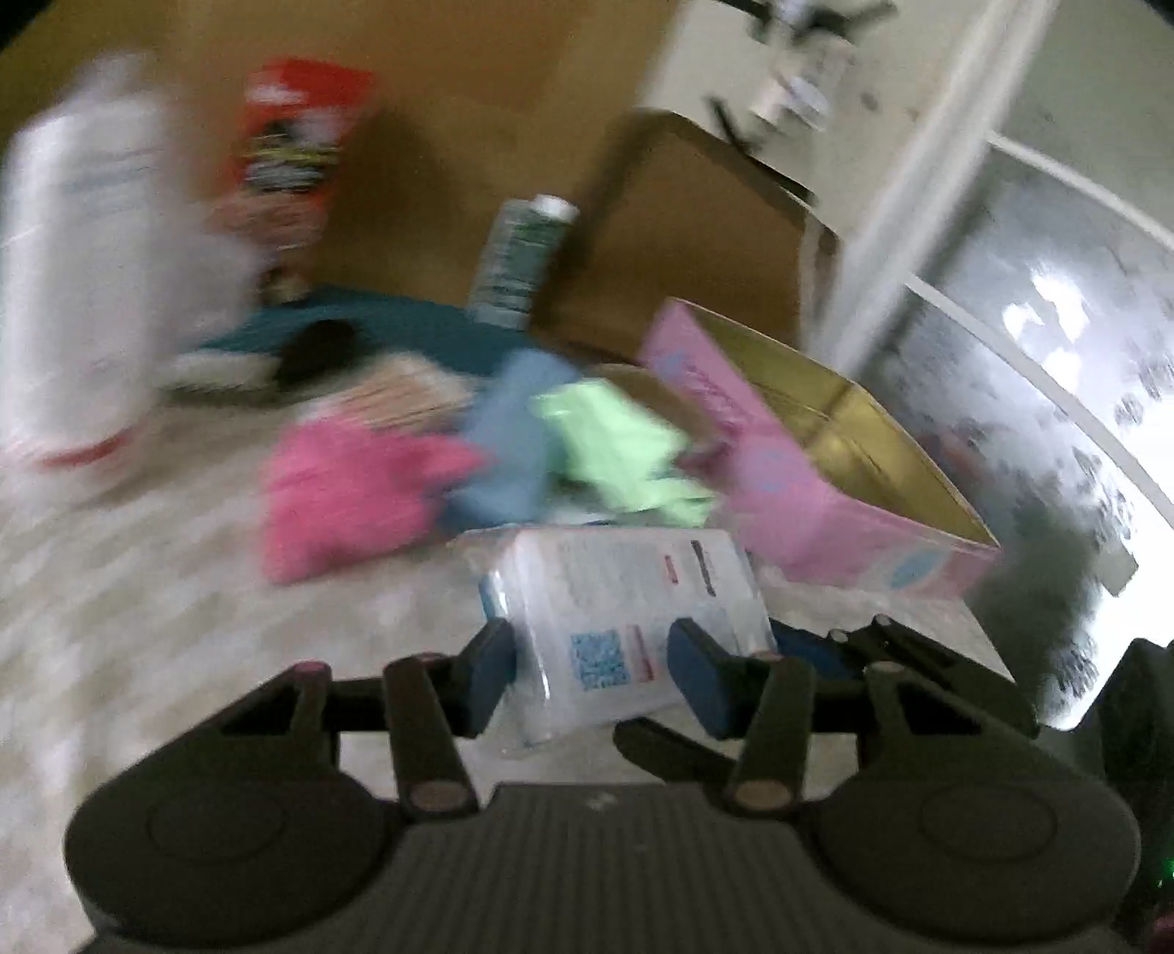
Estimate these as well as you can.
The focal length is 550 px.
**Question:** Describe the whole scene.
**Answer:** A dark gripper reaches in from the bottom edge, with a white, plastic-wrapped package bearing a QR code between its fingers. Behind it are crumpled pink, blue and light green items, a large white bottle on the left, a red packet, a smaller container with a white cap, and an open pink box with a gold interior. Brown cardboard-like panels stand at the back, a patterned, shiny pane is on the right, and the image is tilted and blurry.

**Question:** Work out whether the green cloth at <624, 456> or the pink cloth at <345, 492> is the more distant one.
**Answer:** the green cloth

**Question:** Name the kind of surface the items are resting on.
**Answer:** A mottled, light-coloured surface

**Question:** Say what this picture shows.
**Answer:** A dark two-fingered gripper is at a white package in clear plastic, with crumpled colourful items, bottles and an open pink box around it.

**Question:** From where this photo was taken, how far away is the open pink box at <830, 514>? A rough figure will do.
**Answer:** I'd say 29 cm.

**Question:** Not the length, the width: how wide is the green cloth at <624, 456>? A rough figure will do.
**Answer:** 6 cm or so.

